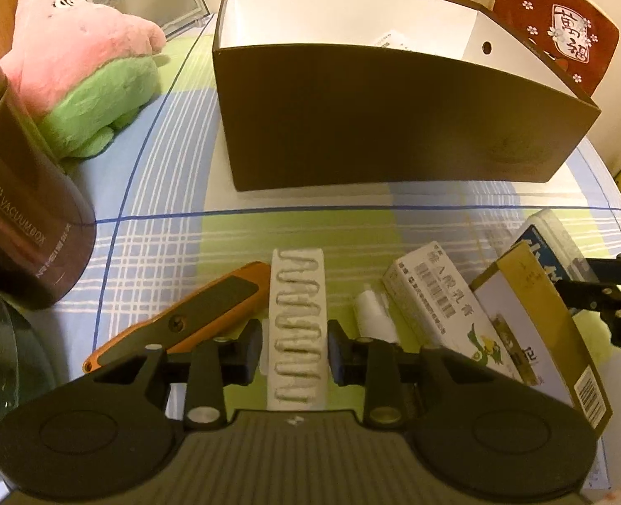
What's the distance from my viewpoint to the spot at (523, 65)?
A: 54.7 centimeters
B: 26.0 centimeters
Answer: B
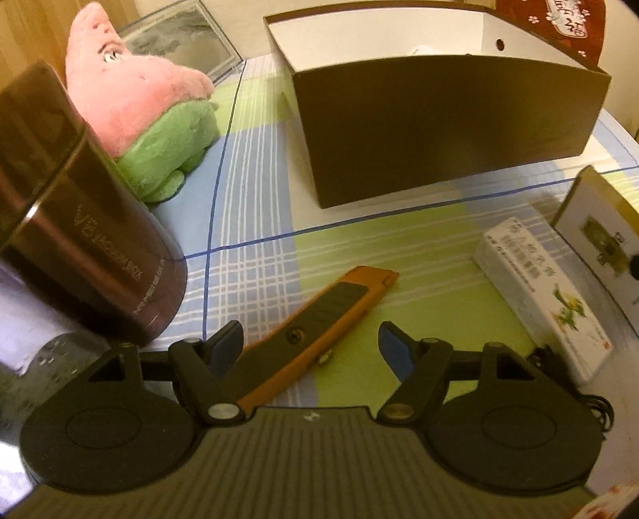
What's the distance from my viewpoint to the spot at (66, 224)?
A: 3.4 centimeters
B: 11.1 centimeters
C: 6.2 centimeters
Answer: B
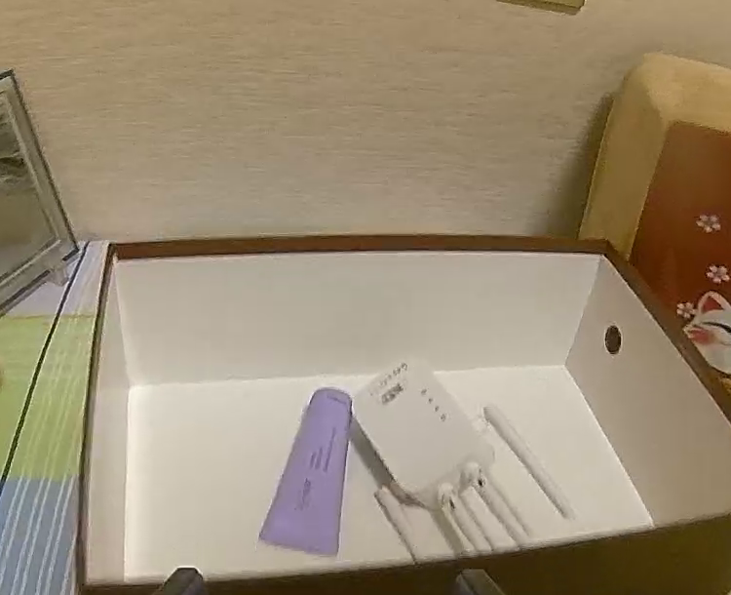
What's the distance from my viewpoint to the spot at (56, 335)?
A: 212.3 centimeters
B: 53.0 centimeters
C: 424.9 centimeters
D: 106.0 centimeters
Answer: B
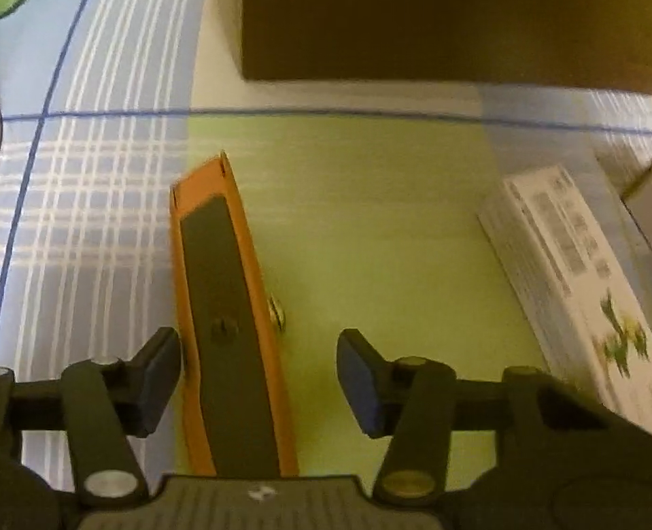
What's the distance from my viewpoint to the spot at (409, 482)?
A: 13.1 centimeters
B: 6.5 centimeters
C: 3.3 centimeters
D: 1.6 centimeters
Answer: B
